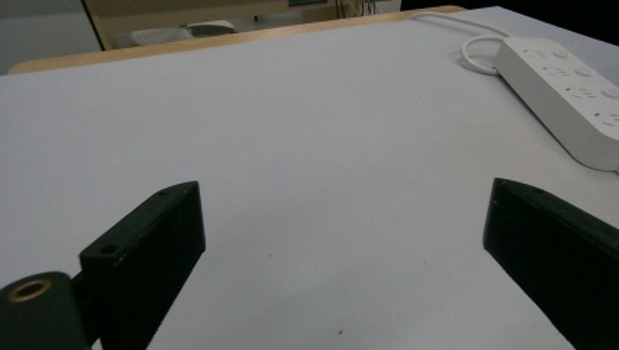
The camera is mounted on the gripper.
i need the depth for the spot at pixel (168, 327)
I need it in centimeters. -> 16.2
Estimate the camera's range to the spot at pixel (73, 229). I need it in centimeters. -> 20.4
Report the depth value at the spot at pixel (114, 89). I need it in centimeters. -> 33.9
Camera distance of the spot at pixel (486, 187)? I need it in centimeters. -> 24.4
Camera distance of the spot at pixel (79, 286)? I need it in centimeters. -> 6.1
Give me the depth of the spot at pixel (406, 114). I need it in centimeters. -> 31.5
